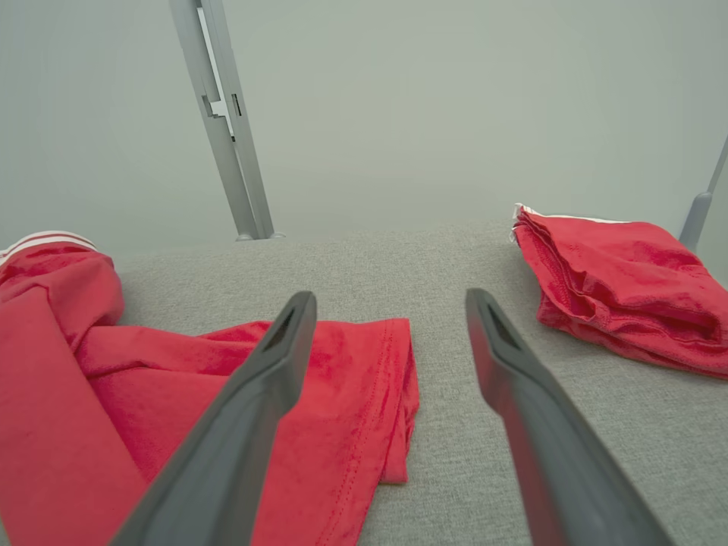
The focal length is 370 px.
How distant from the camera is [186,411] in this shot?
0.21 meters

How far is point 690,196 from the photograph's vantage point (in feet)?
2.61

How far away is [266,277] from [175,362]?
0.14m

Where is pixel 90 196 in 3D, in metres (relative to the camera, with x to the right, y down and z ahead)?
(-0.528, -0.149, 0.727)

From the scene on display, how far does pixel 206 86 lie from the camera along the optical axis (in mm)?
639

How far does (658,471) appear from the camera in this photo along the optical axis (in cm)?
18.1

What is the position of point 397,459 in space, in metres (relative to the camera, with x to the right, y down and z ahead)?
(0.017, 0.094, 0.189)

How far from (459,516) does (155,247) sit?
2.621ft

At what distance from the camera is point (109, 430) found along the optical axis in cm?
18.9

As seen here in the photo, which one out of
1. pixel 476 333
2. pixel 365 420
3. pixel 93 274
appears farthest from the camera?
pixel 93 274

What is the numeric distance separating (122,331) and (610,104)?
0.84 meters

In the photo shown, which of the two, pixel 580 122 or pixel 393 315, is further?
pixel 580 122

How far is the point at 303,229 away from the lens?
2.535 feet

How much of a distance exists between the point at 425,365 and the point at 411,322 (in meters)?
0.04

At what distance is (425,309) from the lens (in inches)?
11.79

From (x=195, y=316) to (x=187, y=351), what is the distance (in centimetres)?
7.6

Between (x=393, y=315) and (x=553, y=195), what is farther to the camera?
(x=553, y=195)

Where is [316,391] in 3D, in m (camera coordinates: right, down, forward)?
(-0.027, 0.068, 0.217)

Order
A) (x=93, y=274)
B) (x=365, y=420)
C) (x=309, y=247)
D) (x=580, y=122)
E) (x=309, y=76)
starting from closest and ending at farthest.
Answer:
1. (x=365, y=420)
2. (x=93, y=274)
3. (x=309, y=247)
4. (x=309, y=76)
5. (x=580, y=122)

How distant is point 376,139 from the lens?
68.6cm

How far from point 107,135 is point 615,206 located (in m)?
1.02

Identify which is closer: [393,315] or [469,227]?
[393,315]

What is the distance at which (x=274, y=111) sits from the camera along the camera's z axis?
65.4 cm
